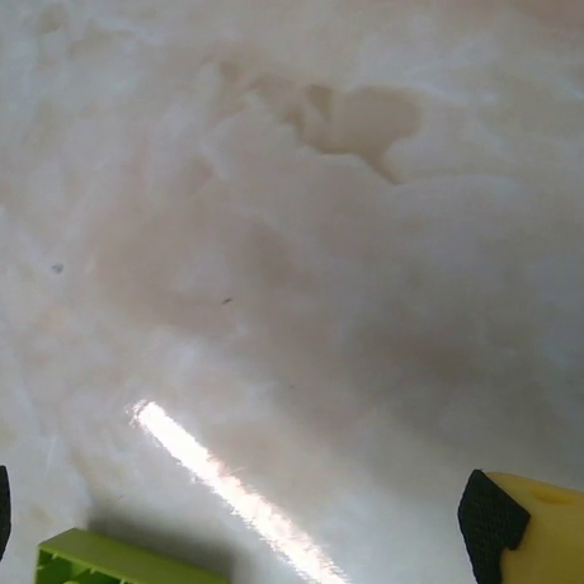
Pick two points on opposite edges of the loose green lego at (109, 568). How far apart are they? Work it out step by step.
Physical size ~ 5.8 cm
Opposite edges: (36, 568), (207, 568)
Apparent size = 207 - 36 = 171 px
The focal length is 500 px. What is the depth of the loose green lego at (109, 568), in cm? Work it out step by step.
Depth = focal length * physical size / apparent size = 500 * 5.8 / 171 = 17.0 cm
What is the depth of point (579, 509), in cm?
7.3
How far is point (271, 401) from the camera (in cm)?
16.5
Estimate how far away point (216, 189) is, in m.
0.179
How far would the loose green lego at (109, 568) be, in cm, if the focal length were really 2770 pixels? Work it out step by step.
Depth = focal length * physical size / apparent size = 2770 * 5.8 / 171 = 94.0 cm
